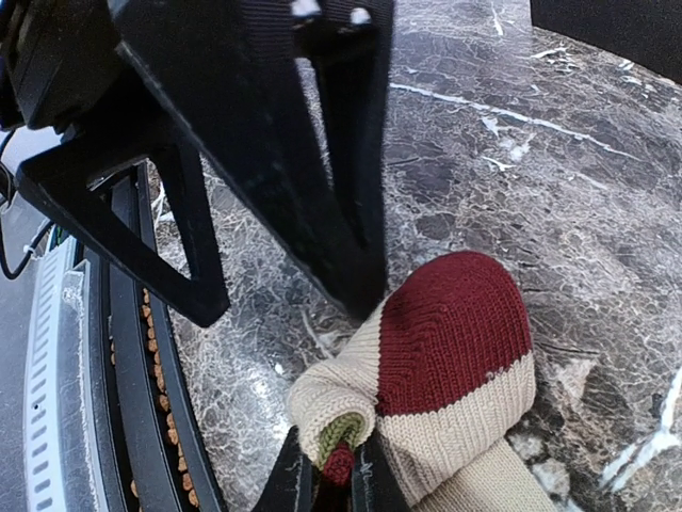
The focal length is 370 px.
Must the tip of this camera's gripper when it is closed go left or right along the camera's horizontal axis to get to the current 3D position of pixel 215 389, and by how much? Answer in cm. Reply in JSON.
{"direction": "left", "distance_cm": 4.7}

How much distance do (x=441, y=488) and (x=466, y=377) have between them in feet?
0.112

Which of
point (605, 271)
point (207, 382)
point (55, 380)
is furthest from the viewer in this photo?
point (55, 380)

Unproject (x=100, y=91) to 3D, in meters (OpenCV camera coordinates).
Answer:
(-0.053, -0.038, 0.067)

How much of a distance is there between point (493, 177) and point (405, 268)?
0.215 ft

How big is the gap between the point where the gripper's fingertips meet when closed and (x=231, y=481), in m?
0.050

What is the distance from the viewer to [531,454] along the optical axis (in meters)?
0.089

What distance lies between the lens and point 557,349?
0.106 m

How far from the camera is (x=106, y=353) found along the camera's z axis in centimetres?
16.9

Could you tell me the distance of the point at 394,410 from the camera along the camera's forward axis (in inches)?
3.41

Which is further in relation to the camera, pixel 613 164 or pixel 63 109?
pixel 613 164

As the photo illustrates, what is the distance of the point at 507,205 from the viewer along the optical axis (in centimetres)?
14.8

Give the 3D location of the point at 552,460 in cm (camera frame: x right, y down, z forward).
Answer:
(6.7, 6.2, 8.5)

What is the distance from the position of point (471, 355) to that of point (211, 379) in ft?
0.343

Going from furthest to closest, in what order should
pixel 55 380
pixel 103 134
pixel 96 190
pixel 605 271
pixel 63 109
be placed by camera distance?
pixel 96 190
pixel 55 380
pixel 605 271
pixel 103 134
pixel 63 109

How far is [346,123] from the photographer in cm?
7.7

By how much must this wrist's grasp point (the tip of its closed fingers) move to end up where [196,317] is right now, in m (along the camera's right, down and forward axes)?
(-0.041, -0.034, 0.012)

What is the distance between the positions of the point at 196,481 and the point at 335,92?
0.138m

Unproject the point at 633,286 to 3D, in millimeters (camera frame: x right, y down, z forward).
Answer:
(116, 11, 106)

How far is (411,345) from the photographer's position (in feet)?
0.307

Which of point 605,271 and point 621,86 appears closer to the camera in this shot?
point 605,271

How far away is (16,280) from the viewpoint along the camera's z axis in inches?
10.16

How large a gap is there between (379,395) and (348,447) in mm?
18

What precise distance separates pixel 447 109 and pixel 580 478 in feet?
0.665

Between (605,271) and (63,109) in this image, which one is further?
(605,271)

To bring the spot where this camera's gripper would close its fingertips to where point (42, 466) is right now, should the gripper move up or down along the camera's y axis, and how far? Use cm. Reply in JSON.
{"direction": "down", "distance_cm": 6.0}

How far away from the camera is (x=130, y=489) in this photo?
4.77 inches
